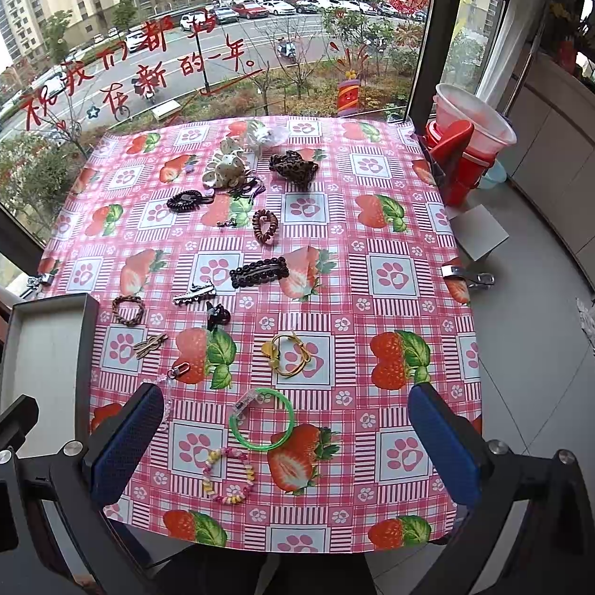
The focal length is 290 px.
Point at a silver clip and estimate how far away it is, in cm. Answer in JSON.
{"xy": [477, 280], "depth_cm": 39.9}
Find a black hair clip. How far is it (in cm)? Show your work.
Location: (259, 271)
Endpoints: (231, 279), (286, 265)
Size in the image = sqrt((286 - 231)**2 + (279 - 265)**2) = 57 px
True size ~ 8.0 cm
Distance = focal length * true size / size in the image = 290 * 8.0 / 57 = 40.7 cm
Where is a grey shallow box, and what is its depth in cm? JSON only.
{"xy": [47, 359], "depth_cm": 35.5}
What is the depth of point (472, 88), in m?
1.06
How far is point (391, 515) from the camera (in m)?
0.27
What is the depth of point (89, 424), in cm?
31.8
